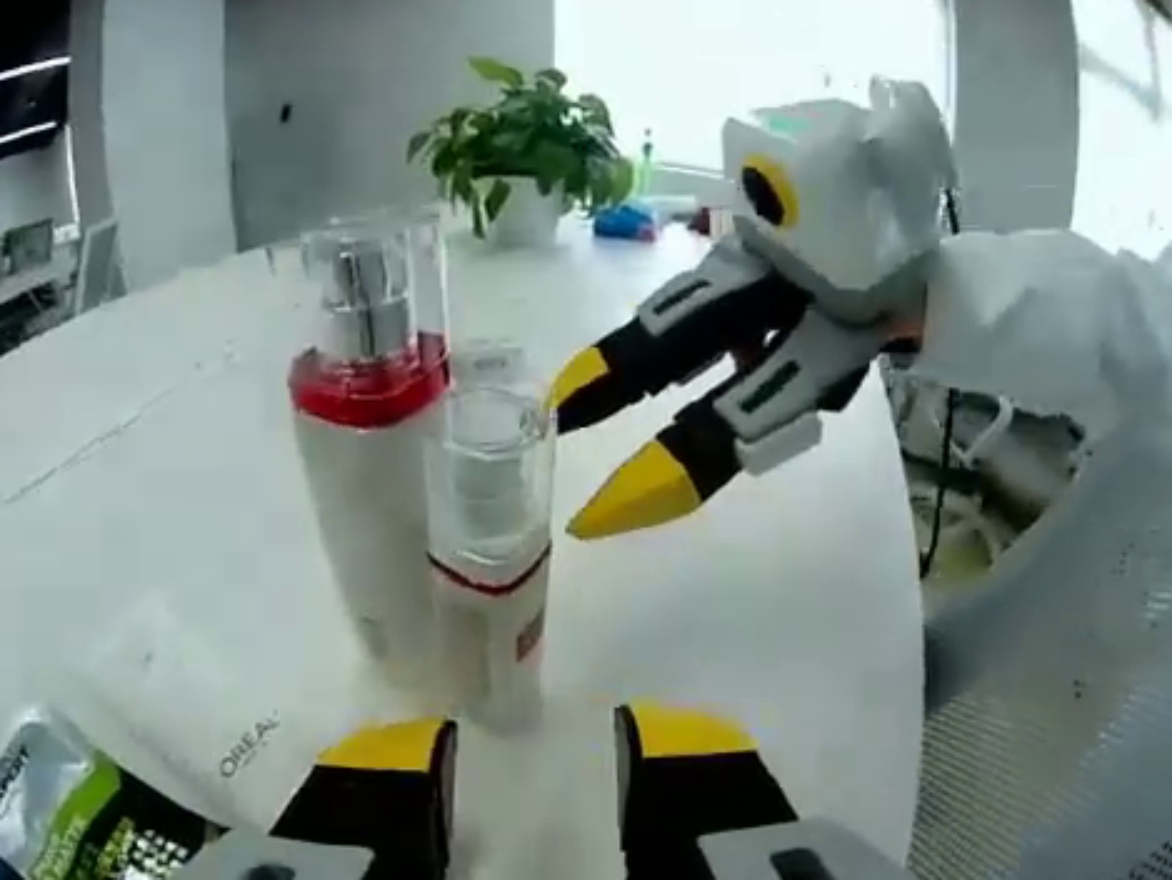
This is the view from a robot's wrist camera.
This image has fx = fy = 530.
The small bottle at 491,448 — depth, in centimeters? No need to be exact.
12
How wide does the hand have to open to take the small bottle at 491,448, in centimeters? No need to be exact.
3
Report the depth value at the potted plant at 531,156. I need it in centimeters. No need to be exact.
75
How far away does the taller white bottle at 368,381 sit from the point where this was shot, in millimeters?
126
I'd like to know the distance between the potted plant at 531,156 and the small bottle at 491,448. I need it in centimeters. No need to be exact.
80
